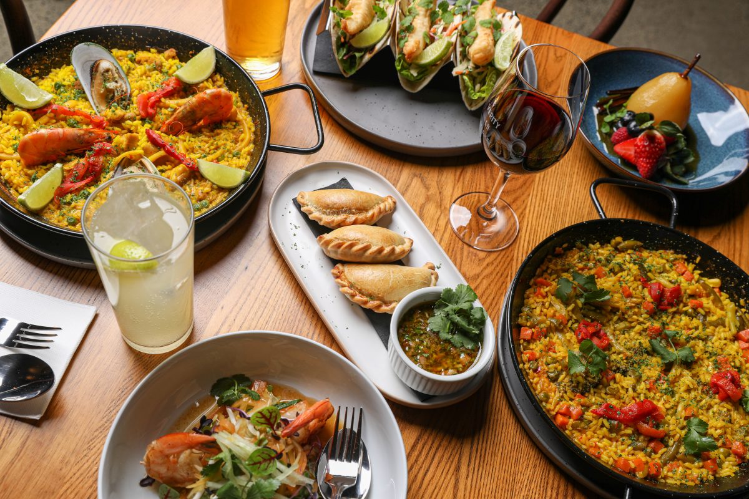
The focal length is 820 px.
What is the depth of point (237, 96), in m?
0.856
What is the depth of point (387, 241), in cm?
76.3
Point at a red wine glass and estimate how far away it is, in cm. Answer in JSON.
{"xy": [522, 138], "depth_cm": 72.1}
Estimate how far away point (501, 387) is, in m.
0.728
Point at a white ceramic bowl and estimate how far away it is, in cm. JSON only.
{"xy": [423, 375], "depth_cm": 66.5}
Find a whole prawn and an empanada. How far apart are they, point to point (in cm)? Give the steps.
Whole prawn: at (58, 143), depth ≈ 77.3 cm
Empanada: at (381, 282), depth ≈ 72.8 cm
Difference in the image plane ≈ 32.9 cm
Depth difference = 77.3 - 72.8 = 4.5 cm
Total distance = √(difference in the image plane² + depth difference²) = √(32.9² + 4.5²) = 33.2 cm
